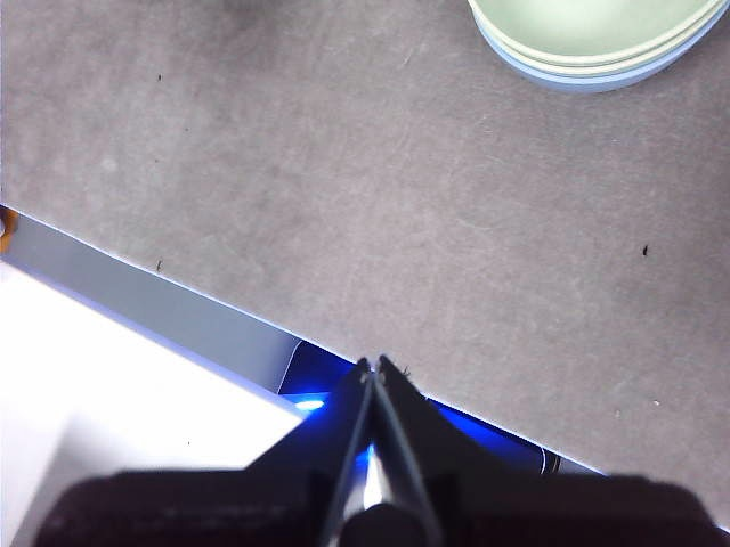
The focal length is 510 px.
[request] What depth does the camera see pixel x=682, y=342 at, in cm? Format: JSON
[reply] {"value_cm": 28.8}
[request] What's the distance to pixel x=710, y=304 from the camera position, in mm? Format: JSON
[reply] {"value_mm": 285}
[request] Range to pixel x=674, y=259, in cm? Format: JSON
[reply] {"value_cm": 29.3}
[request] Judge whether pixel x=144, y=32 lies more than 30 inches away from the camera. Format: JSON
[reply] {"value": false}
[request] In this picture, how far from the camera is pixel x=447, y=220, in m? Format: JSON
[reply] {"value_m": 0.339}
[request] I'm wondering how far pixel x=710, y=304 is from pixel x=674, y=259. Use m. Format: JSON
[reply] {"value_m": 0.031}
